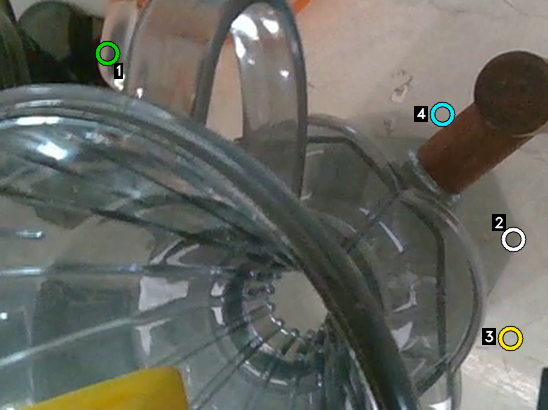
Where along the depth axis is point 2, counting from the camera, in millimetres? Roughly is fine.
221 mm

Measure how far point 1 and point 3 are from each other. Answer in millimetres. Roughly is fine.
179 mm

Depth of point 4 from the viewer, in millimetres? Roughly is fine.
228 mm

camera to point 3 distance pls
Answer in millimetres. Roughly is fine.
227 mm

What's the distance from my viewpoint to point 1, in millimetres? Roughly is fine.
206 mm

